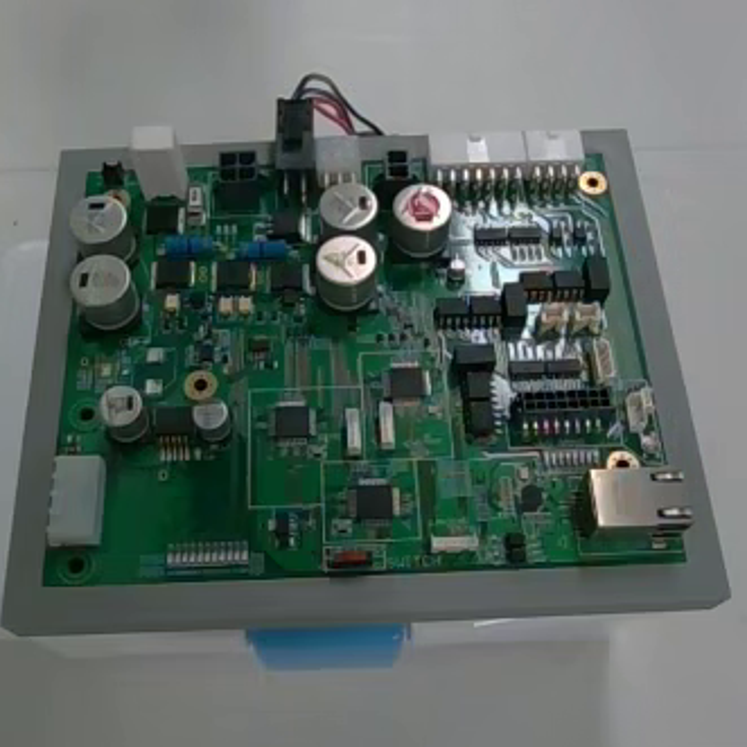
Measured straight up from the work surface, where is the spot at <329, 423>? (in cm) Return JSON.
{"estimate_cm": 14.1}

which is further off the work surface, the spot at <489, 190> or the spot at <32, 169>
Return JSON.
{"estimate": "spot at <489, 190>"}

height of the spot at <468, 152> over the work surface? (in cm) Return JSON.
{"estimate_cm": 15.4}

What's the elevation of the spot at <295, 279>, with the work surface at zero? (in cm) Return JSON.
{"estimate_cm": 14.5}

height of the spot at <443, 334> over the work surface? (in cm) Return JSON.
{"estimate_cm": 14.3}

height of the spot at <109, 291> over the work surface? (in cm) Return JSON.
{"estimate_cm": 15.7}

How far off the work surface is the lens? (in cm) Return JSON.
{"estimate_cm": 37.0}

